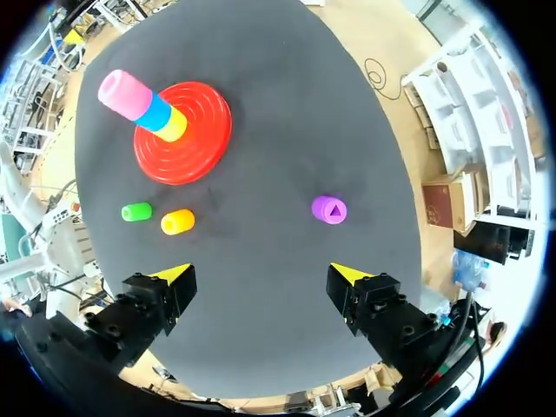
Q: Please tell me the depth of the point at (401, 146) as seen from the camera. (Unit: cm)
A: That's 99.4 cm.
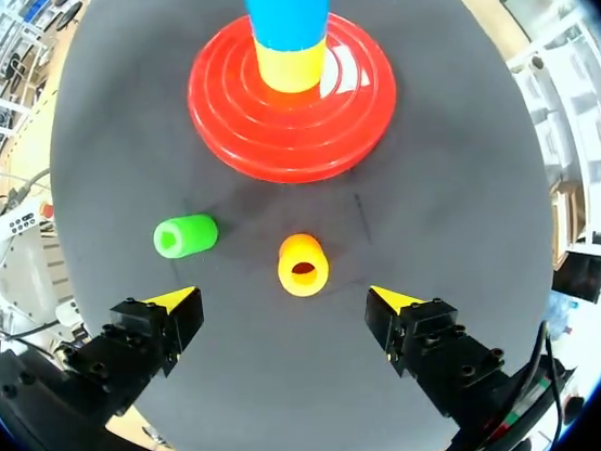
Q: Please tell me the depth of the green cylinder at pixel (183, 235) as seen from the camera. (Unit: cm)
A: That's 12.3 cm.
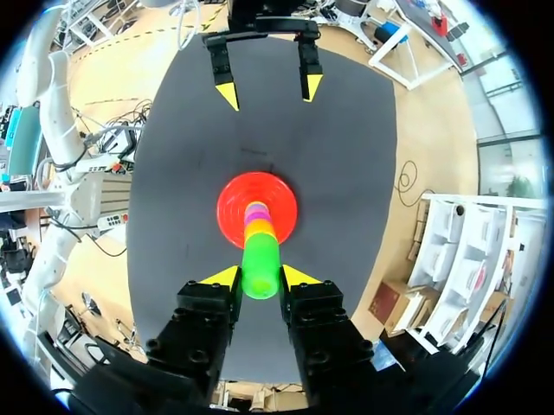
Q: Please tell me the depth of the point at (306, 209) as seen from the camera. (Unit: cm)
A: That's 40.4 cm.
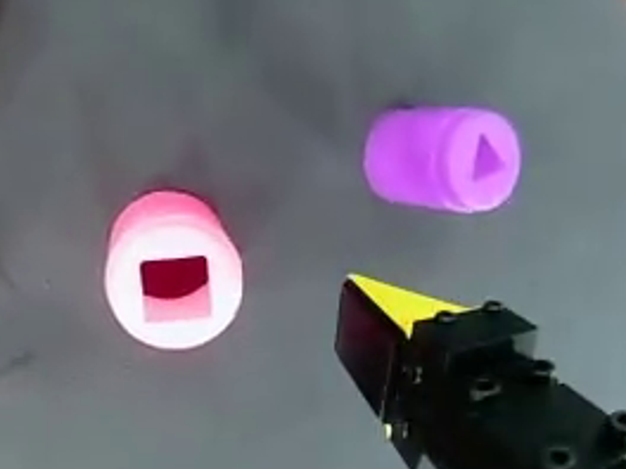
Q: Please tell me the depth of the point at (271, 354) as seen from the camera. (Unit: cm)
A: That's 19.3 cm.
